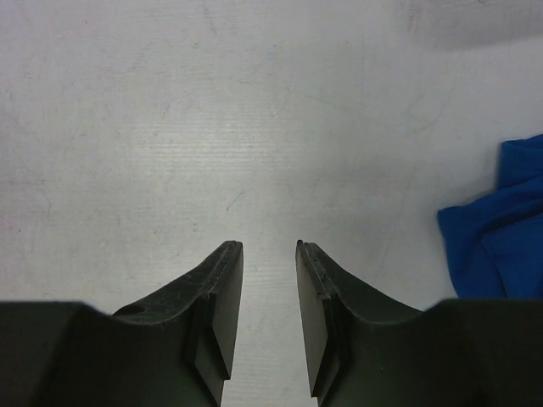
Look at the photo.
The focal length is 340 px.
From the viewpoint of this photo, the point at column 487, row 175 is 0.276 m away.
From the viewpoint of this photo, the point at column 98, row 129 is 0.296 m away.
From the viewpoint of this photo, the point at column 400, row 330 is 0.041 m away.
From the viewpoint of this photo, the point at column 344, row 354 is 0.066 m away.
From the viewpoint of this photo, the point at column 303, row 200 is 0.290 m away.
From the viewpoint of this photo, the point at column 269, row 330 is 0.304 m away.
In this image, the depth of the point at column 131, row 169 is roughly 0.298 m.
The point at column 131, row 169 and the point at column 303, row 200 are 0.155 m apart.
